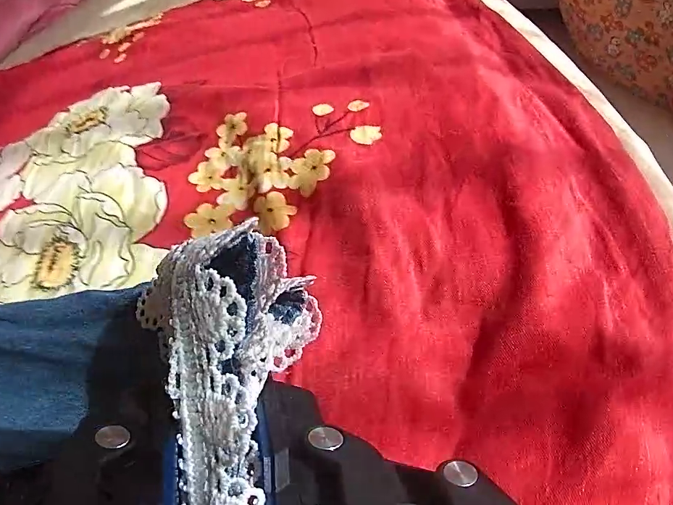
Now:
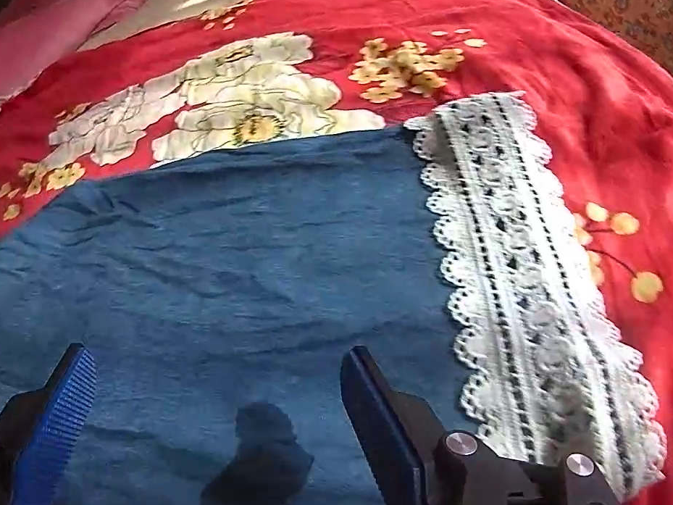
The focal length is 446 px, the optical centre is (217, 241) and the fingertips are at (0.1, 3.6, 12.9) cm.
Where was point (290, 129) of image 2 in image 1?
[82, 274]
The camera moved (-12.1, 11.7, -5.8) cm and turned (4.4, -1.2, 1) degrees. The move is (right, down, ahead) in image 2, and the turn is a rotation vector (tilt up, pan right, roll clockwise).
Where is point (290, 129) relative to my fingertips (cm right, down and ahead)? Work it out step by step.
In image 1: (82, 274)
Lens distortion: small
With the camera's turn undone = (82, 274) rotated by (-4.4, 1.2, -1) degrees = (92, 311)
Shift in x = 92 - 290 = -198 px
Pixels from centre = 92 - 217 = -125 px
Depth = (focal length * move right - pixels from centre * move ahead) / shift = (446 * (-12.1) - (-125) * (-5.8)) / (-198) = (-5396.6 - 725) / (-198) = -6121.6 / (-198) = 30.9 cm
Right of the camera ~ 5.2 cm
Down from the camera ~ -8.0 cm
From the fingertips = (right, down, depth) - fingertips = (5.2, -8.0, 30.9) - (0.1, 3.6, 12.9) = (5.1, -11.6, 18.0) cm
Would the fingertips close on that exact spot? no
